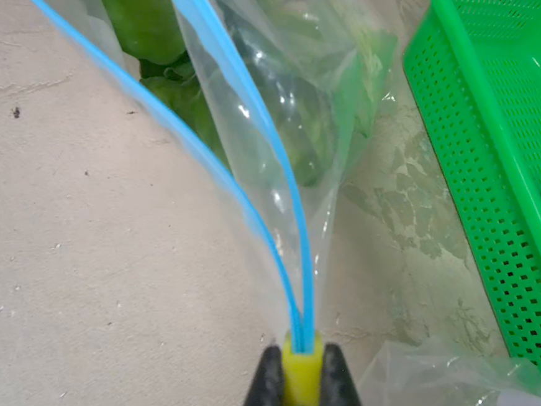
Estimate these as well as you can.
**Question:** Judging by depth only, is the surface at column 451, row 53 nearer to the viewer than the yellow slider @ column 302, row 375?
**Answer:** nope

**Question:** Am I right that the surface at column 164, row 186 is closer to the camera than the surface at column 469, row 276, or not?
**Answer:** yep

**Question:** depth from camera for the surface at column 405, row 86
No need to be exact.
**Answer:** 382 mm

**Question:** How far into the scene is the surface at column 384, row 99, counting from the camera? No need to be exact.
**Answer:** 368 mm

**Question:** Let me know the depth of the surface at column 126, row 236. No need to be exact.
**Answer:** 265 mm

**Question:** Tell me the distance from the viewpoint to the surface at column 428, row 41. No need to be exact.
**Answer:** 331 mm

